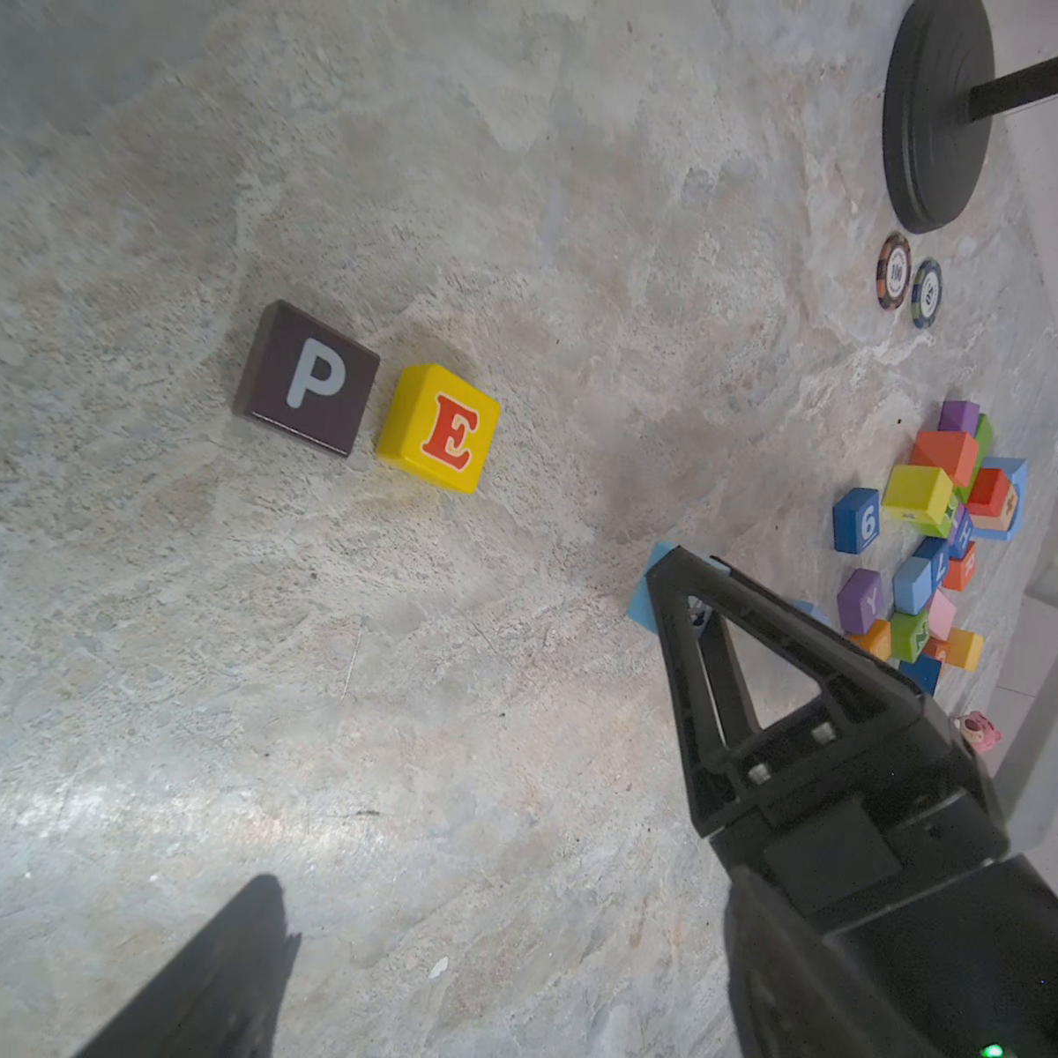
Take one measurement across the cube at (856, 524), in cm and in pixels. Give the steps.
True span ~ 3.8 cm
Edge pixels: (856, 488), (856, 553)
Span in pixels = 553 - 488 = 65 px
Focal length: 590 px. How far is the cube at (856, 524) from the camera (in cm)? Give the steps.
Depth = focal length * true span / span in pixels = 590 * 3.8 / 65 = 34.5 cm
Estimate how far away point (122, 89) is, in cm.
13.3
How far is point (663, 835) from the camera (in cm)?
32.0
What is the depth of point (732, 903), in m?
0.09
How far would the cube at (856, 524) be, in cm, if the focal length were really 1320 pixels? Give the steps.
Depth = focal length * true span / span in pixels = 1320 * 3.8 / 65 = 77.2 cm
